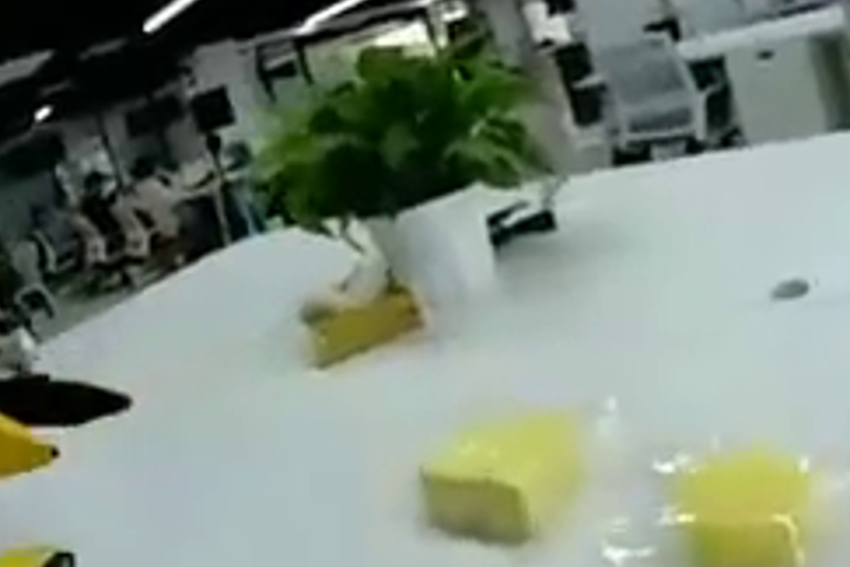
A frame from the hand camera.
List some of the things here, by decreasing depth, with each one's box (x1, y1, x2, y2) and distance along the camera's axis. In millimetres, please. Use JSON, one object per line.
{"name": "black computer monitor", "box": [185, 88, 234, 133], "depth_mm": 5324}
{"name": "white office chair", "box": [10, 234, 56, 322], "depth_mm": 4995}
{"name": "white office chair", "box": [591, 35, 710, 158], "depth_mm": 3606}
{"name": "white desk", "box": [675, 4, 847, 63], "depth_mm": 3043}
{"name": "yellow block", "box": [304, 290, 423, 368], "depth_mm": 824}
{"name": "green potted plant", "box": [259, 49, 546, 308], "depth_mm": 799}
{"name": "yellow sponge", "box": [420, 413, 584, 542], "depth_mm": 424}

